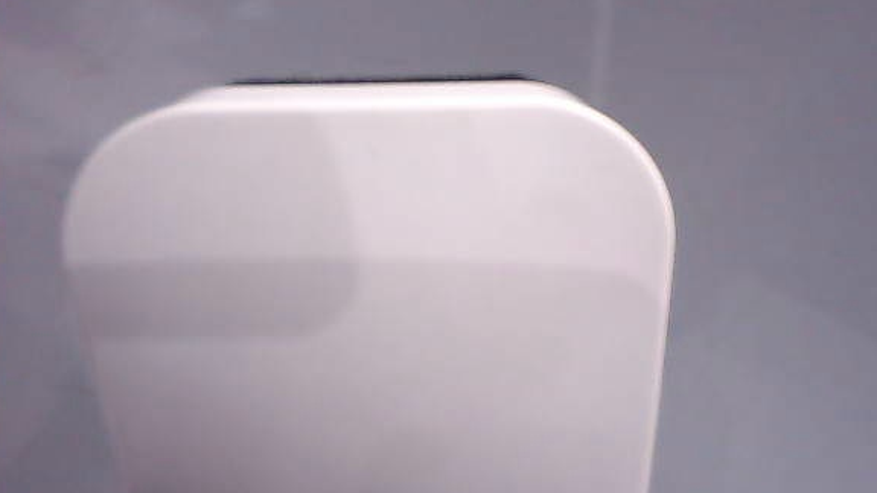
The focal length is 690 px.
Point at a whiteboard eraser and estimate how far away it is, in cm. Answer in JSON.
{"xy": [370, 362], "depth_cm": 7.6}
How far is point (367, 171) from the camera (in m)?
0.07
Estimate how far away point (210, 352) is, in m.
0.07
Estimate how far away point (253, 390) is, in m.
0.08
